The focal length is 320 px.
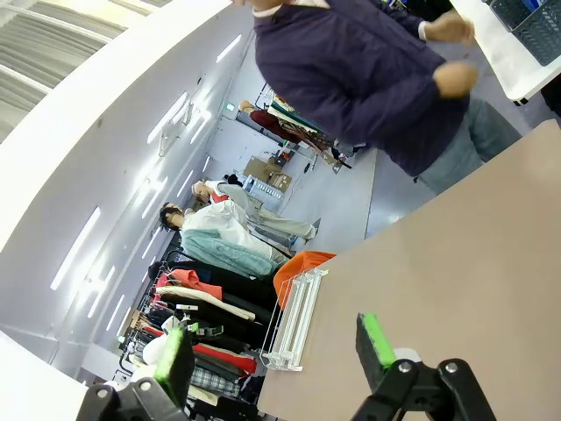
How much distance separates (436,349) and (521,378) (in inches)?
7.84

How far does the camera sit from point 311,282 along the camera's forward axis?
1149mm

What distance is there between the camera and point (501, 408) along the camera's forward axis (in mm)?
322

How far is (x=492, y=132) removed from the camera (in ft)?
2.57

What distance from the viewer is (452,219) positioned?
0.62 m

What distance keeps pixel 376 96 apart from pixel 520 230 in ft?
1.42

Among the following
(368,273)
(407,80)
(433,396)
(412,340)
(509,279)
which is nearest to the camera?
(433,396)

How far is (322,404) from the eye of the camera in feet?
2.41

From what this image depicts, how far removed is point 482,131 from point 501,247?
49.1cm

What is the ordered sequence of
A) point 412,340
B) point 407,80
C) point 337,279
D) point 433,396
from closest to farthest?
point 433,396 → point 412,340 → point 407,80 → point 337,279

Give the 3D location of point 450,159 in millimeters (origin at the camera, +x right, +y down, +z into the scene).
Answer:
(465, -157, 775)

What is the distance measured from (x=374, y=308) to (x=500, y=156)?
46.7 cm

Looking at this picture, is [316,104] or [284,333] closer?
[316,104]

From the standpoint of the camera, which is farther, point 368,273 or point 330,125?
point 368,273

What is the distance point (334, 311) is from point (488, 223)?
53.4 centimetres

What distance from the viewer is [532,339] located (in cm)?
33.4

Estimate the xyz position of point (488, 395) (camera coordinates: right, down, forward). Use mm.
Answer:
(319, 274, 357)

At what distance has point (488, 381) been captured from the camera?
14.61 inches

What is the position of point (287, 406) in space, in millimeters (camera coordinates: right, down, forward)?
(22, 595, 875)

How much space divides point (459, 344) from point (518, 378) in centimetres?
14.4

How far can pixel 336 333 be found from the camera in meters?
0.85

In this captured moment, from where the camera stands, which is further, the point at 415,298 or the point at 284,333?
the point at 284,333

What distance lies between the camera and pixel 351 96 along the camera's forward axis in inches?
28.59
